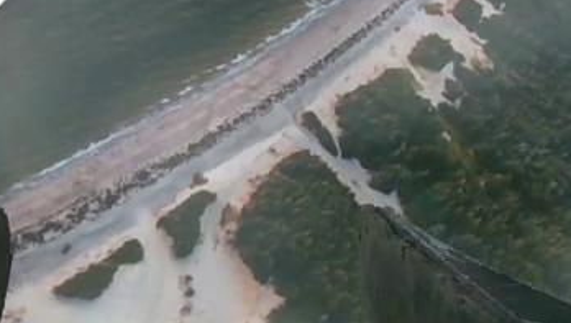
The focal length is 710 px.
Question: how far apart the surface at x=196, y=100 and the surface at x=342, y=122
Measure in meters.
Answer: That's roughly 0.067 m.

Question: how far apart the surface at x=475, y=209 and the surface at x=123, y=94
Measure in meters.
Answer: That's roughly 0.162 m.

Question: how far apart the surface at x=168, y=256 and the surface at x=514, y=20
Measure in meters.
Answer: That's roughly 0.180 m.

Question: The surface at x=18, y=171 — depth, in meters?
Answer: The depth is 0.352 m.

